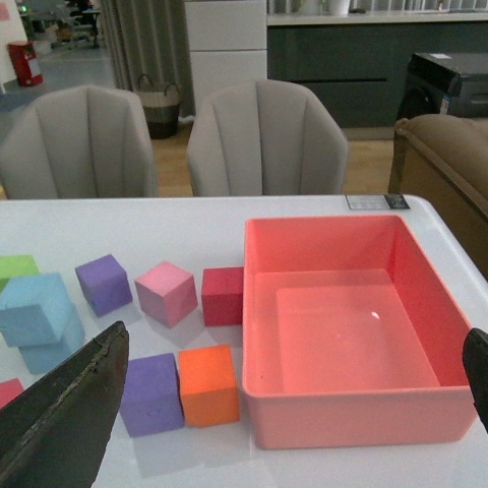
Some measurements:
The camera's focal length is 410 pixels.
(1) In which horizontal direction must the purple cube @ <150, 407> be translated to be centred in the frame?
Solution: Right
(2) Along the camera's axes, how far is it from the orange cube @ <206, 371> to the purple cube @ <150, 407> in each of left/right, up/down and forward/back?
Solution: 5.5 centimeters to the left / 3.1 centimeters down / 2.3 centimeters back
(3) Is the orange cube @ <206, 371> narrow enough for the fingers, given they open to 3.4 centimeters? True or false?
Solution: False
